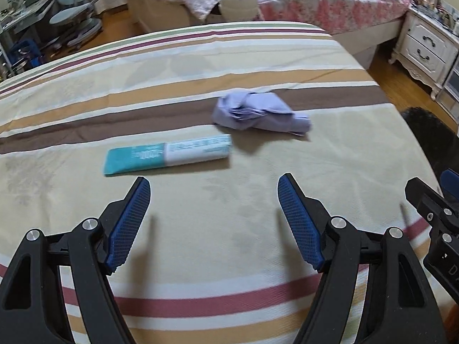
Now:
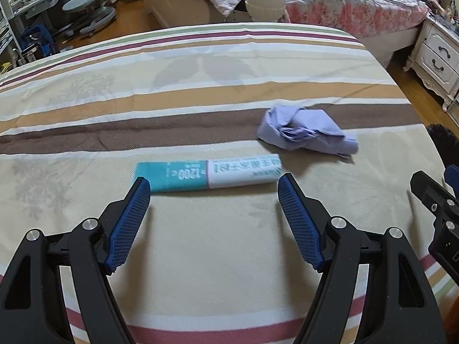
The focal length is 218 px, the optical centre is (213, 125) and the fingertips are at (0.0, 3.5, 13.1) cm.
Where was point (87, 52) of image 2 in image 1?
[70, 61]
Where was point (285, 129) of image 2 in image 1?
[234, 110]
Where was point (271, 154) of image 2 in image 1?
[223, 134]
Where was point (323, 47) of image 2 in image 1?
[287, 40]
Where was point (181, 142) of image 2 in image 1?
[147, 130]
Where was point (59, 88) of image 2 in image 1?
[46, 94]
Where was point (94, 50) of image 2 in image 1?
[77, 58]
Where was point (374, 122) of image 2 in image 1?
[333, 103]
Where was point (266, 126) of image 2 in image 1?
[218, 110]
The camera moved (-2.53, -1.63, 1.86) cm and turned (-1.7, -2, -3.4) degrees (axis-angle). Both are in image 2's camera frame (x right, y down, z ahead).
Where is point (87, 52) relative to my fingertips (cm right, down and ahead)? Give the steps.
Match in image 1: (70, 61)
Lens distortion: too large to triangulate
Depth ≈ 25.9 cm
Right of the camera ≈ -18.0 cm
Down from the camera ≈ -10.4 cm
Offset = (right, down, depth) - fingertips = (-18.0, -10.4, 25.9) - (0.0, 3.5, 13.1) = (-18.0, -13.9, 12.8) cm
Between the fingers? no
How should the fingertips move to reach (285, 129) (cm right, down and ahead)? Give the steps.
Match in image 1: (234, 110)
Lens distortion: small
Corrected for the turn = (234, 110) rotated by (1.7, 2, 3.4) degrees = (243, 105)
Disparity in x = 243 - 285 = -42 px
Pixels from centre = 243 - 213 = 30 px
Depth = (focal length × move right - pixels from centre × move ahead) / disparity = (218 × (-2.53) - 30 × 1.86) / (-42) = (-551.54 - 55.8) / (-42) = -607.34 / (-42) = 14.5 cm
Right of the camera ≈ 5.0 cm
Down from the camera ≈ 0.3 cm
Offset = (right, down, depth) - fingertips = (5.0, 0.3, 14.5) - (0.0, 3.5, 13.1) = (5.0, -3.2, 1.4) cm
Between the fingers? no
